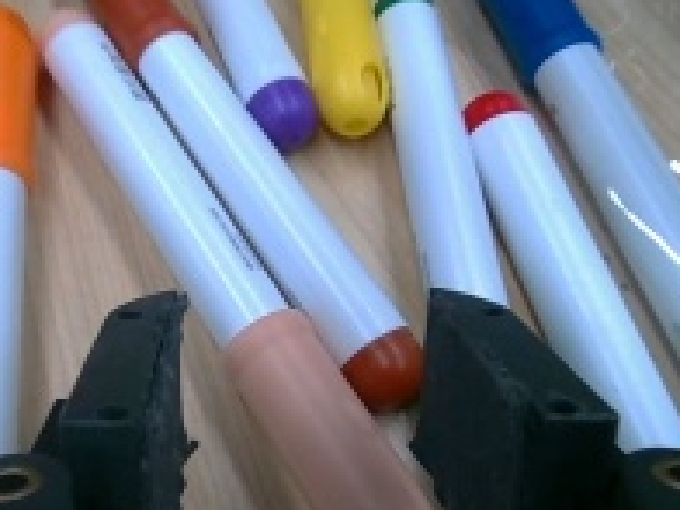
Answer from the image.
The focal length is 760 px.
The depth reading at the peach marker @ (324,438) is 11.7cm.
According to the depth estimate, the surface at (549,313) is 14.6cm from the camera.
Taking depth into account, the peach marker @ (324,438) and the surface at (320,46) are 9.0cm apart.
